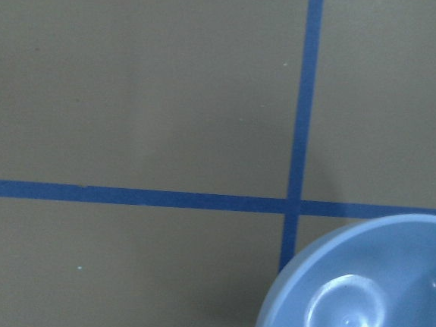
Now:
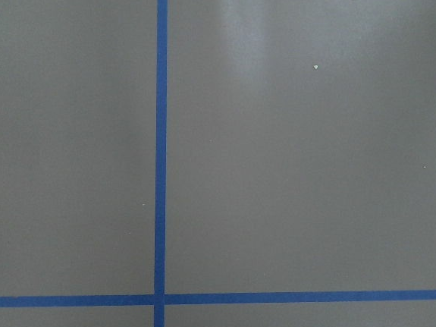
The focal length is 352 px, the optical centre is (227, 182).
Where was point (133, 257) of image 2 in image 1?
[263, 143]
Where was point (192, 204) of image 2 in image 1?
[349, 74]
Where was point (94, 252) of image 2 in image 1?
[207, 129]
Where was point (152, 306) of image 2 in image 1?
[282, 215]
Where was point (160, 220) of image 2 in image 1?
[304, 92]
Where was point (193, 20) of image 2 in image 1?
out of view
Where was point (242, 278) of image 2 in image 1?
[403, 186]
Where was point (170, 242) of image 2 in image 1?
[315, 126]
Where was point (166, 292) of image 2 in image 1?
[303, 197]
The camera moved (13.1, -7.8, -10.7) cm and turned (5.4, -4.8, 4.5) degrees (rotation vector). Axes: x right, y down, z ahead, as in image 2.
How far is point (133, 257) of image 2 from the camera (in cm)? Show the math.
Match in image 1: (263, 143)
Lens distortion: small
Corrected for the turn = (263, 143) rotated by (-5.4, 4.8, -4.5) degrees = (291, 172)
Shift in x = 291 − 133 = 158 px
Pixels from centre = 291 − 227 = 64 px
Depth = (focal length × move right − pixels from centre × move ahead) ÷ shift = (352 × 13.1 − 64 × (-10.7)) ÷ 158 = (4611.2 − (-684.8)) ÷ 158 = 5296 ÷ 158 = 33.5 cm
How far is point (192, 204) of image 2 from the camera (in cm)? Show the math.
Match in image 1: (349, 74)
Lens distortion: small
Corrected for the turn = (349, 74) rotated by (-5.4, 4.8, -4.5) degrees = (372, 96)
Shift in x = 372 − 192 = 180 px
Pixels from centre = 372 − 227 = 145 px
Depth = (focal length × move right − pixels from centre × move ahead) ÷ shift = (352 × 13.1 − 145 × (-10.7)) ÷ 180 = (4611.2 − (-1551.5)) ÷ 180 = 6162.7 ÷ 180 = 34.2 cm
